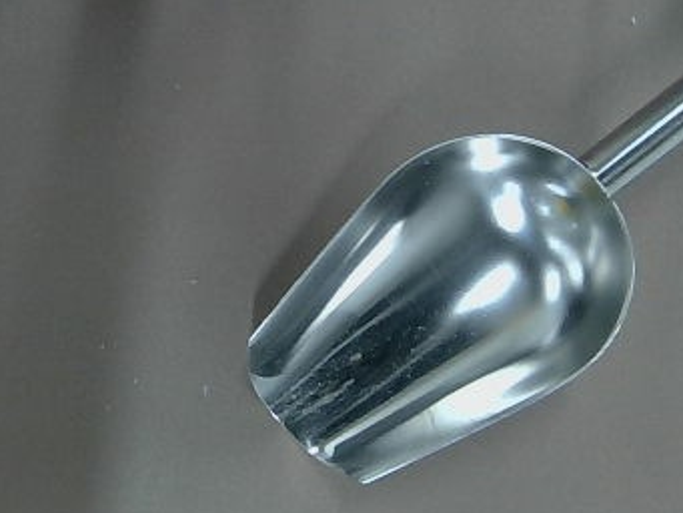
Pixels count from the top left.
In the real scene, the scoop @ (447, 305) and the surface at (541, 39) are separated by 11 cm, point to point.
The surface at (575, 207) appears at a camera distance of 34 cm.
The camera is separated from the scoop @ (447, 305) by 35 cm.
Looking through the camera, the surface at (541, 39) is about 37 cm away.
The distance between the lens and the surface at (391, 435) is 36 cm.
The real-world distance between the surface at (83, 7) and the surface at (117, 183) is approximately 7 cm.
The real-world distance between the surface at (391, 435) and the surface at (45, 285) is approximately 15 cm.
